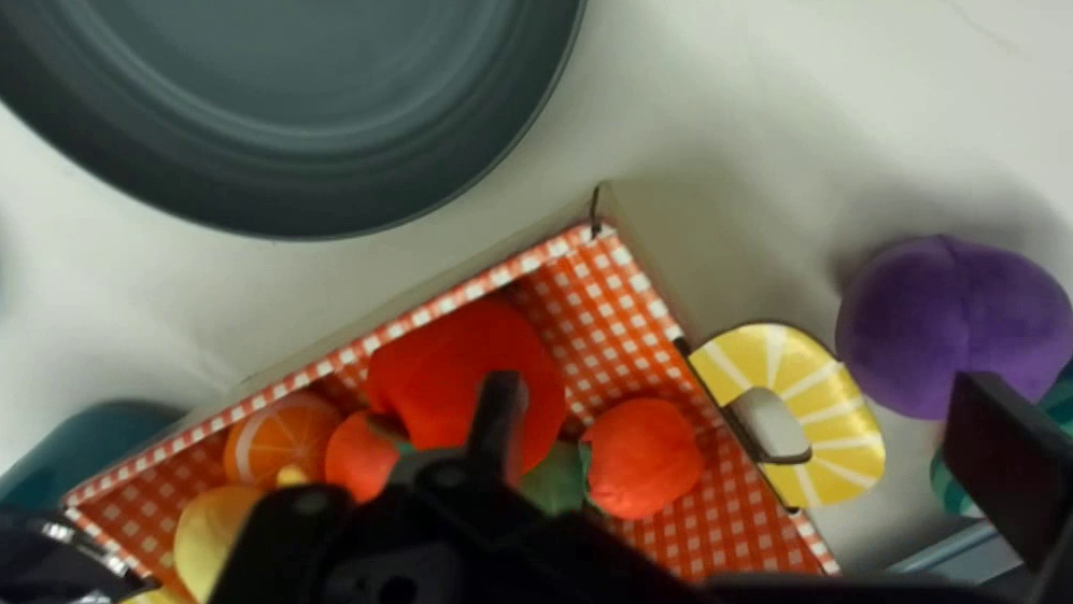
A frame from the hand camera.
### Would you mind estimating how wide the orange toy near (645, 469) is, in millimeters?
About 51 mm, judging by the image.

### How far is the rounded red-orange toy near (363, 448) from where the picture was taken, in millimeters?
It's about 339 mm away.

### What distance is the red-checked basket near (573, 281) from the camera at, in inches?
13.5 in, roughly.

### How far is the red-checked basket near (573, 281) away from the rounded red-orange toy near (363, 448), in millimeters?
About 115 mm apart.

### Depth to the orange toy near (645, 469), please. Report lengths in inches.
13.2 in.

